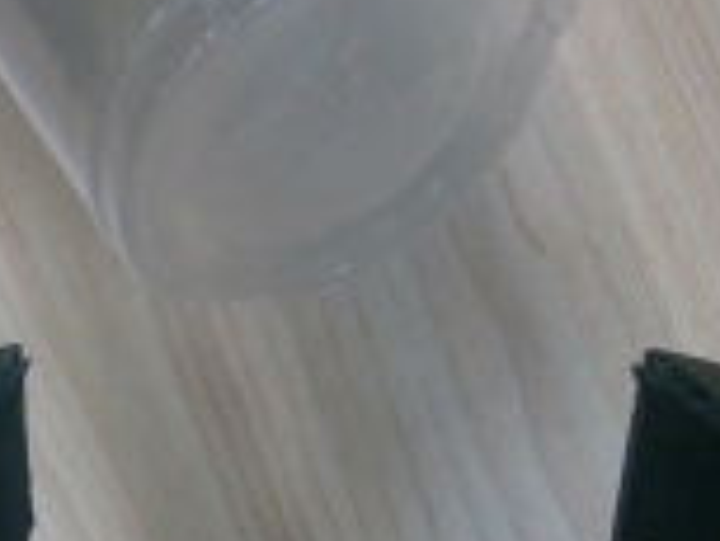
<question>Which lies at the greater depth: the surface at (712,115) or the cup at (322,72)? Reply in plain English.</question>
<answer>I'd go with the surface at (712,115).</answer>
<question>Is the gap between the camera and the surface at (411,129) smaller than 0.05 m?</question>
<answer>no</answer>
<question>How far does the surface at (604,519) lie from the point of view of this shot? Reply in plain English.</question>
<answer>I'd estimate 0.224 m.</answer>
<question>dist the cup at (322,72) to the surface at (712,115)? Reply in plain English.</question>
<answer>Close to 0.173 m.</answer>
<question>between the surface at (72,331) and the surface at (298,199) which is further from camera
Reply in plain English.</question>
<answer>It would be the surface at (72,331).</answer>
